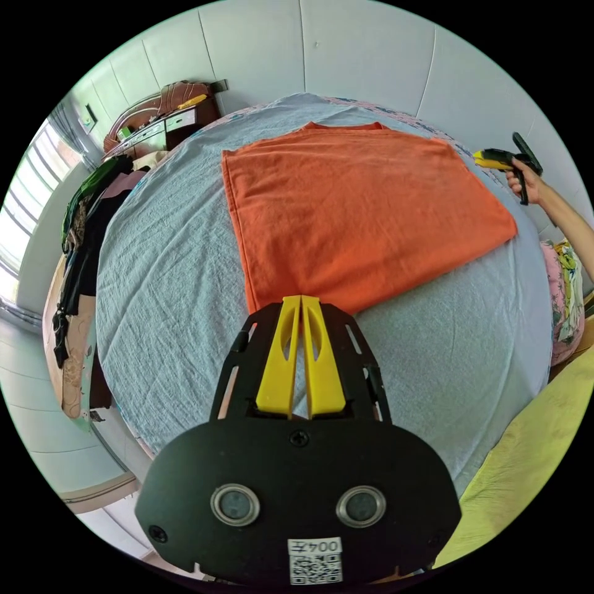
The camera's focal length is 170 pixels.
Verify: the point at column 197, row 407 has smaller depth from the camera than the point at column 236, row 159.
yes
What is the depth value of the point at column 174, row 261?
265 millimeters or so.
camera to the point at column 186, row 184 distance pls
About 332 millimeters from the camera.
Can you tell how far the point at column 276, row 268 is from the camera?
Roughly 226 millimeters from the viewpoint.
Please report the distance between the lens and the point at column 354, row 257.
About 230 millimeters.
does the point at column 275, row 255 sit further than 160 millimeters away from the lens
yes
